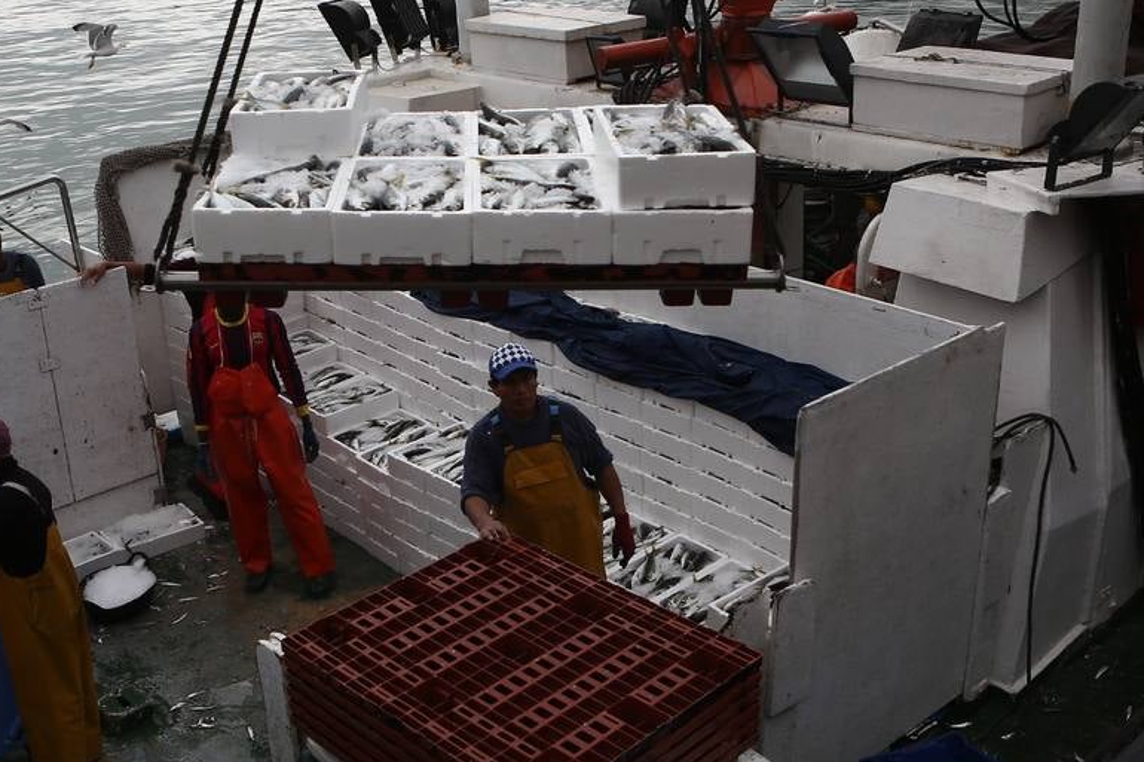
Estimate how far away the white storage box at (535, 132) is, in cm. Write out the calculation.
Edges: (478, 132), (579, 132)
True span ≈ 33.0 cm
Apparent span = 579 - 478 = 101 px
Focal length ≈ 1270 px
Depth = focal length × true span / apparent span = 1270 × 33.0 / 101 = 415.0 cm
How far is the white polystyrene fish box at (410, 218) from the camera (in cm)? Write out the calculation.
Edges: (331, 227), (472, 227)
True span ≈ 38.1 cm
Apparent span = 472 - 331 = 141 px
Depth = focal length × true span / apparent span = 1270 × 38.1 / 141 = 343.2 cm
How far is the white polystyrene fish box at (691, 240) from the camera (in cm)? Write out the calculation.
Edges: (611, 238), (753, 236)
True span ≈ 38.1 cm
Apparent span = √((753 - 611)² + (238 - 236)²) = 142 px
Depth = focal length × true span / apparent span = 1270 × 38.1 / 142 = 340.8 cm
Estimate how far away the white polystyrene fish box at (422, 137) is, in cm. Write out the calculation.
Edges: (363, 135), (468, 135)
True span ≈ 34.1 cm
Apparent span = 468 - 363 = 105 px
Depth = focal length × true span / apparent span = 1270 × 34.1 / 105 = 412.4 cm
